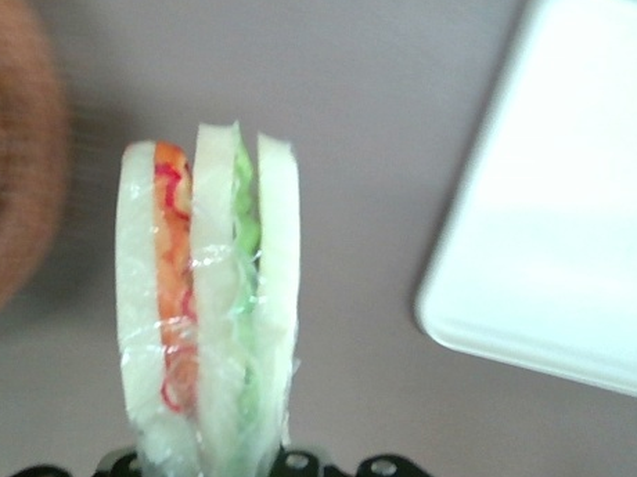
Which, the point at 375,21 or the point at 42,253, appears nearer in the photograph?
the point at 375,21

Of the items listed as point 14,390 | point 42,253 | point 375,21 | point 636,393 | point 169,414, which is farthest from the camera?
point 636,393

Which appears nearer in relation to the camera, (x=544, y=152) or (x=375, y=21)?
(x=375, y=21)

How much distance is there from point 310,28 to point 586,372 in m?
0.323

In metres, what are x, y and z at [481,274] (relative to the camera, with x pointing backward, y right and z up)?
(-0.386, 0.114, -0.025)

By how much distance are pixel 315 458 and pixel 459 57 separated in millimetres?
289

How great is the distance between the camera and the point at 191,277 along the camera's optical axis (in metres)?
0.112

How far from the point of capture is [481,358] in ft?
1.339

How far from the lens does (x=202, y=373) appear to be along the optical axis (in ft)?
0.358

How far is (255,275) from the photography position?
117mm

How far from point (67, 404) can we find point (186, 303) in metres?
0.337

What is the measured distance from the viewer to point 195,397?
0.108 m

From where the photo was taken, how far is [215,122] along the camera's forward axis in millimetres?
340

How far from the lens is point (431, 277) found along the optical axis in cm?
38.5

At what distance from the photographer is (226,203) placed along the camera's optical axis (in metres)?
0.116

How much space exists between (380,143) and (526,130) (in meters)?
0.097

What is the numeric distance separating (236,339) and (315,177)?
0.832 feet

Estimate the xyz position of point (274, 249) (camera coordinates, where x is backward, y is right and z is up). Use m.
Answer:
(-0.117, -0.010, -0.002)

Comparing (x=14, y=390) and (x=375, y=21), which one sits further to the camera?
(x=14, y=390)

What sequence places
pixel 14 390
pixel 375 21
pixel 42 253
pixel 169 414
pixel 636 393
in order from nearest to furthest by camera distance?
pixel 169 414, pixel 375 21, pixel 42 253, pixel 14 390, pixel 636 393

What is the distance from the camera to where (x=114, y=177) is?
1.131ft

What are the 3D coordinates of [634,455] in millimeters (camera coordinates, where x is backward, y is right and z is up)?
(-447, 250, -172)

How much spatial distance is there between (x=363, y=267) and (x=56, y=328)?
22.0 centimetres
